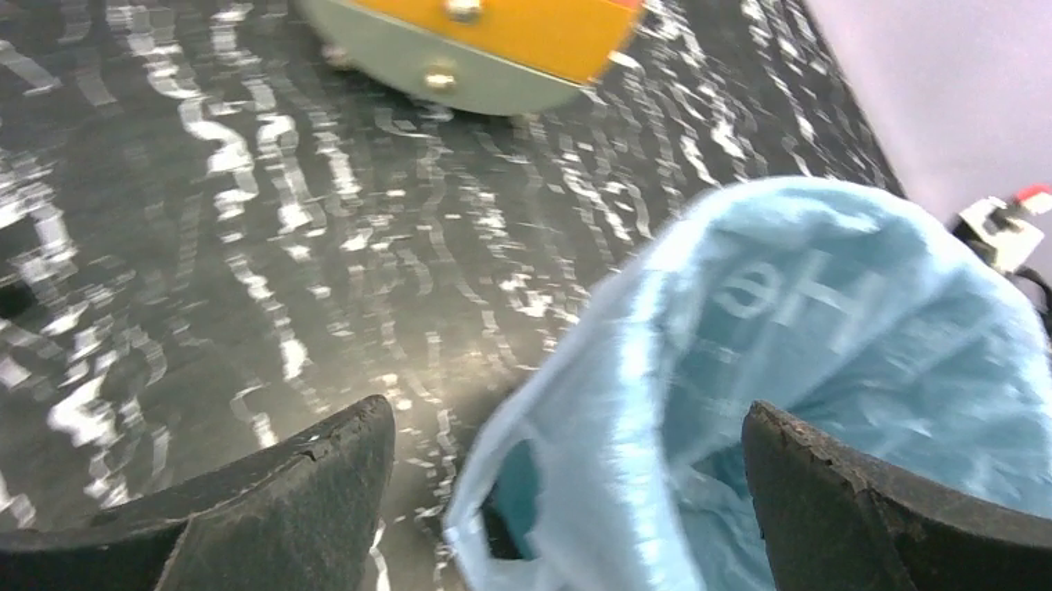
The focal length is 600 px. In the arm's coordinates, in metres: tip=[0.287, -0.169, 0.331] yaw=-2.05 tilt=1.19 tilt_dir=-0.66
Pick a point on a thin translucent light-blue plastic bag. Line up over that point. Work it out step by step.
Thin translucent light-blue plastic bag: at (804, 301)
Going straight down, the gripper lands at: (392, 473)
Error right in the image ≈ 0.197 m
Error up in the image ≈ 0.091 m
Image right, in the arm's axes = (cos(yaw), sin(yaw)) = (cos(-2.05), sin(-2.05)) = (-0.461, -0.887)
Image up, in the arm's axes = (-sin(yaw), cos(yaw)) = (0.887, -0.461)
Move = error right × image right + error up × image up = 0.197 × (-0.461, -0.887) + 0.091 × (0.887, -0.461) = (-0.010, -0.217) m
New position = tip + move = (0.287, -0.169) + (-0.010, -0.217) = (0.277, -0.386) m
Length of the move = √((-0.010)² + (-0.217)²) = 0.217 m
Already lined up (within 0.02 m)? 0.217 ≥ 0.02, so no
